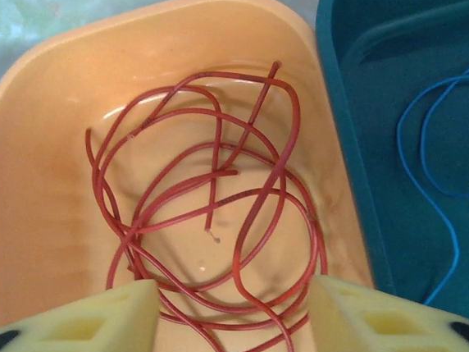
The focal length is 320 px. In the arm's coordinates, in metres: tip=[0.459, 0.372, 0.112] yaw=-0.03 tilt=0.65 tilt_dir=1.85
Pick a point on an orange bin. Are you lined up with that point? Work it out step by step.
Orange bin: pixel (12, 134)
Going straight down, the gripper lands at: (269, 260)
Gap right in the image ≈ -0.119 m
Gap up in the image ≈ 0.066 m
Image right, in the arm's axes = (cos(yaw), sin(yaw)) = (cos(-0.03), sin(-0.03)) = (1.000, -0.030)
Image up, in the arm's axes = (-sin(yaw), cos(yaw)) = (0.030, 1.000)
Move = gap right × image right + gap up × image up = -0.119 × (1.000, -0.030) + 0.066 × (0.030, 1.000) = (-0.117, 0.070) m
Goal = tip + move = (0.459, 0.372) + (-0.117, 0.070) = (0.342, 0.442) m
Distance to move = √((-0.117)² + 0.070²) = 0.136 m
Lined up (within 0.02 m)? 0.136 ≥ 0.02, so no
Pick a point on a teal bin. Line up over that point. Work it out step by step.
Teal bin: pixel (373, 93)
Going straight down, the gripper lands at: (269, 260)
Gap right in the image ≈ 0.061 m
Gap up in the image ≈ 0.089 m
Image right, in the arm's axes = (cos(yaw), sin(yaw)) = (cos(-0.03), sin(-0.03)) = (1.000, -0.030)
Image up, in the arm's axes = (-sin(yaw), cos(yaw)) = (0.030, 1.000)
Move = gap right × image right + gap up × image up = 0.061 × (1.000, -0.030) + 0.089 × (0.030, 1.000) = (0.064, 0.087) m
Goal = tip + move = (0.459, 0.372) + (0.064, 0.087) = (0.523, 0.459) m
Distance to move = √(0.064² + 0.087²) = 0.108 m
Lined up before moving (within 0.02 m)? 0.108 ≥ 0.02, so no
